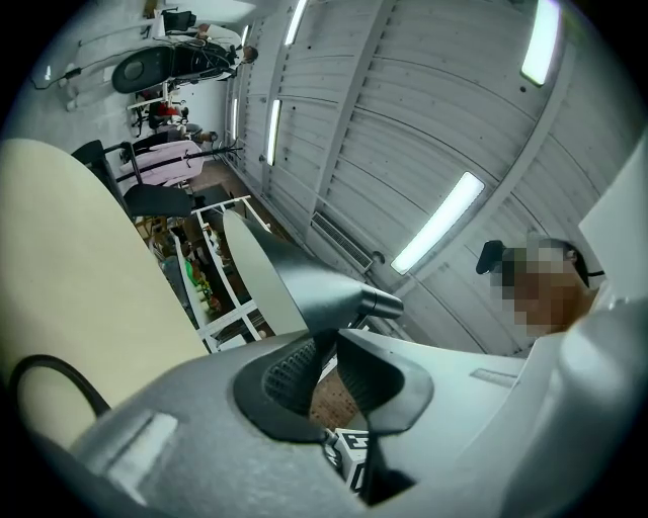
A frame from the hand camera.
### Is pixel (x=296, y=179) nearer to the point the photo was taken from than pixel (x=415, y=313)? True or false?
False.

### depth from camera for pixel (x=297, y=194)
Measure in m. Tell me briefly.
Estimated at 3.02 meters.

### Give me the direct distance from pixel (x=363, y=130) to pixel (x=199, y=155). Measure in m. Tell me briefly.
About 1.97 meters, straight-line.

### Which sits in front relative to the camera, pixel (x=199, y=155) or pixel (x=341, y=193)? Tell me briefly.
The nearer one is pixel (x=199, y=155).

